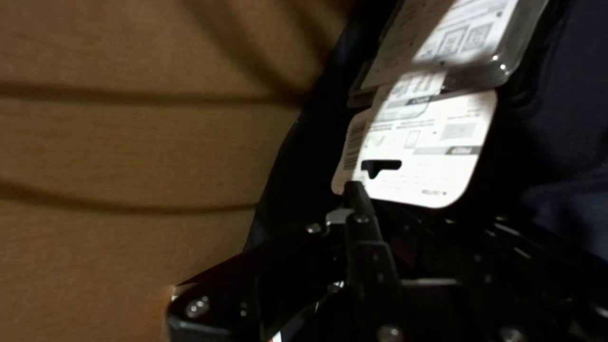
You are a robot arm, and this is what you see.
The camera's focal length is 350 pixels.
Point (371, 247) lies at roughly 10.2 centimeters from the camera.
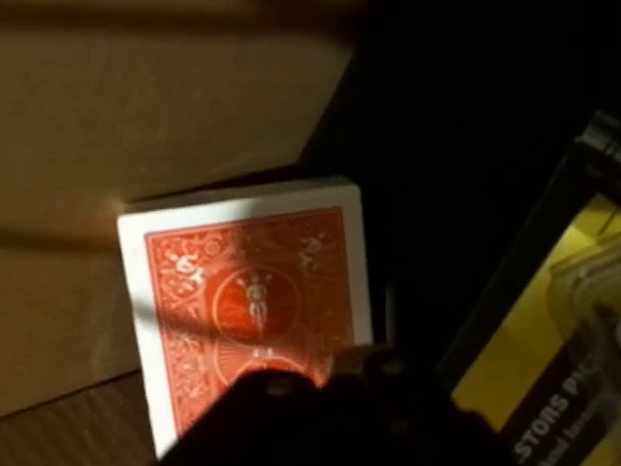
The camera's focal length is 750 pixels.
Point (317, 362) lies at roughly 22.2 centimeters from the camera.
